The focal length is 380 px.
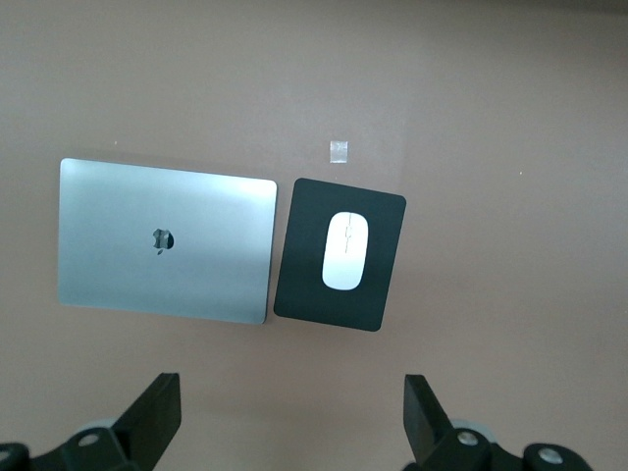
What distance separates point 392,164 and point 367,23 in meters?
0.192

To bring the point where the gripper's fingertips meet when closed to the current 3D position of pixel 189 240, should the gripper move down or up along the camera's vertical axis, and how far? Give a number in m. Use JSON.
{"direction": "up", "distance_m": 0.061}

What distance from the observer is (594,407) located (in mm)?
595

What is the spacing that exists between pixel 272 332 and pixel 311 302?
7.5cm

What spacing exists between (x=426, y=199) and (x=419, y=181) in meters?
0.029

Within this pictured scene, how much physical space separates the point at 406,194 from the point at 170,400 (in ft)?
1.509

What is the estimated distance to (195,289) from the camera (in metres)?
0.550

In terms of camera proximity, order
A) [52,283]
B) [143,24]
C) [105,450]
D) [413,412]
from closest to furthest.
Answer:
1. [105,450]
2. [413,412]
3. [143,24]
4. [52,283]

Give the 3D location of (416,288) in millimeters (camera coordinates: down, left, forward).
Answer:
(73, -147, 564)

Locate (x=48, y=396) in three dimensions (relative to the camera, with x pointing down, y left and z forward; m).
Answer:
(0.242, 0.413, 0.580)

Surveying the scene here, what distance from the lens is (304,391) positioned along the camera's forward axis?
0.584 m

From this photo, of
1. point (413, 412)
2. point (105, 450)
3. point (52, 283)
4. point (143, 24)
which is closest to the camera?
point (105, 450)

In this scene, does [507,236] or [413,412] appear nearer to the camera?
[413,412]

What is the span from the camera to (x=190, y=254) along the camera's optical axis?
21.33 inches

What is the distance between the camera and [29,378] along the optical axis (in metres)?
0.575

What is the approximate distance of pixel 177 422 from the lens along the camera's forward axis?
14.9 cm

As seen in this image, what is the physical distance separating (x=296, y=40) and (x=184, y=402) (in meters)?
0.555

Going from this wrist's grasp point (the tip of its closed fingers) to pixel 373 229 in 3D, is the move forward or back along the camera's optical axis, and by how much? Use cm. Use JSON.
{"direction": "forward", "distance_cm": 38.5}

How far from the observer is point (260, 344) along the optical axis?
0.572 metres

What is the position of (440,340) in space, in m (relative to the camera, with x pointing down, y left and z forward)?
(0.154, -0.187, 0.576)

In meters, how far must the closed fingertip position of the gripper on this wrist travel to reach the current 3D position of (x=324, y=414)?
0.475

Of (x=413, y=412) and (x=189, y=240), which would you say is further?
(x=189, y=240)

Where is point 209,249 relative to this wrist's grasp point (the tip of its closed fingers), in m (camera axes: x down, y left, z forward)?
(-0.048, 0.143, 0.377)

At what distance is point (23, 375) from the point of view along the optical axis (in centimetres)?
57.4

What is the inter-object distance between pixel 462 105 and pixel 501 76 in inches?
2.62

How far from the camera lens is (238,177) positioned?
0.530 meters

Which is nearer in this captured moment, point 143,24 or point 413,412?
point 413,412
